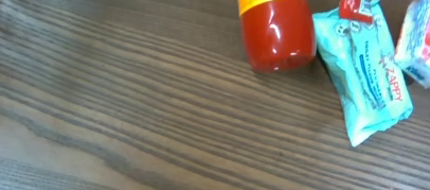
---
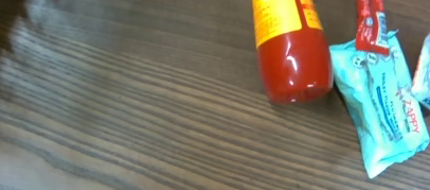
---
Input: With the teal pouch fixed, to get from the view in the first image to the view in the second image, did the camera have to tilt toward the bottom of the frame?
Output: no
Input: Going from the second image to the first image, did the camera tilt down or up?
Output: down
